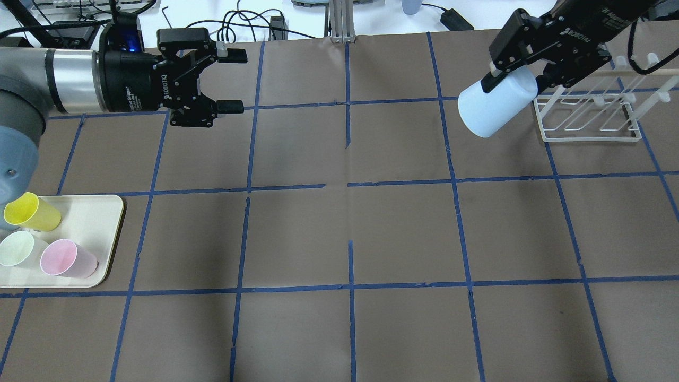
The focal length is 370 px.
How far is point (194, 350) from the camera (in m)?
0.749
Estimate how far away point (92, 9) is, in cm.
127.4
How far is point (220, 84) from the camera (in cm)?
103.8
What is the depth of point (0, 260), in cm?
77.6
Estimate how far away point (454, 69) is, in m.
1.005
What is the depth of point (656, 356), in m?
0.702
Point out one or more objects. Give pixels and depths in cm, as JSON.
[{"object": "pale green plastic cup", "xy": [16, 246], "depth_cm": 81.2}, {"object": "pink plastic cup", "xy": [61, 257], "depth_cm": 80.6}, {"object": "black power adapter", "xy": [451, 18], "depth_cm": 115.6}, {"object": "blue cup on desk", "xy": [409, 7], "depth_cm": 117.7}, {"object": "white wire cup rack", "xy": [576, 118], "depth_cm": 90.9}, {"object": "aluminium frame post", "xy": [341, 11], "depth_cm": 97.1}]
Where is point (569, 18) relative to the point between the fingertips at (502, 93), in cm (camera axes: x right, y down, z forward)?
1.6, -4.6, -12.2
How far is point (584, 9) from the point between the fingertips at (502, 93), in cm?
14.6
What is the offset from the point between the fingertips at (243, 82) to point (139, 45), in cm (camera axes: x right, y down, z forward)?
-13.9, -4.6, -1.5
